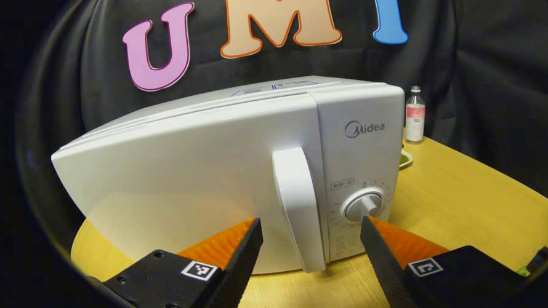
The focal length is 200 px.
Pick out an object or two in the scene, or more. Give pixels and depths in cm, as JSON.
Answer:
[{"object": "wooden table", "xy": [468, 201], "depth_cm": 21.3}, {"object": "pink label", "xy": [415, 114], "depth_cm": 40.5}, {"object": "white microwave", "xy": [192, 170], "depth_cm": 12.9}, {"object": "round dial", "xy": [363, 206], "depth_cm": 14.1}]

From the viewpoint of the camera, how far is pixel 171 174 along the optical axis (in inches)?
5.14

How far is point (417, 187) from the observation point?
302mm

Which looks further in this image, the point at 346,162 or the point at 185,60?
the point at 185,60

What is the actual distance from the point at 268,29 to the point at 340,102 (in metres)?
0.480

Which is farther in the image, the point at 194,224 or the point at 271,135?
the point at 194,224

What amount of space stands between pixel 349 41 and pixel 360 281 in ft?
2.031

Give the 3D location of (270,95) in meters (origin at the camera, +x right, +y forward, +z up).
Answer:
(-0.003, 0.134, 0.047)

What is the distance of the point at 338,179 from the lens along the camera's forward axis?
5.37 inches

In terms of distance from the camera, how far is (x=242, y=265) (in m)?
0.098

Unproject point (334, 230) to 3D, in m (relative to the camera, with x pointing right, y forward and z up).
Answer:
(0.052, 0.163, -0.082)

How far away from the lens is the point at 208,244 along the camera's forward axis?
0.108 m

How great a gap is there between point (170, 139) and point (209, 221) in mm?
83

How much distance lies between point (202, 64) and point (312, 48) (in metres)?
0.316

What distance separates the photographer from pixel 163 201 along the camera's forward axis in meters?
0.144

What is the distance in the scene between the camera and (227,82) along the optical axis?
505mm

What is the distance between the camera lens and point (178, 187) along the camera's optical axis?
13.6 cm

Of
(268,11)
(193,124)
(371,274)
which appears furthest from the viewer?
(268,11)
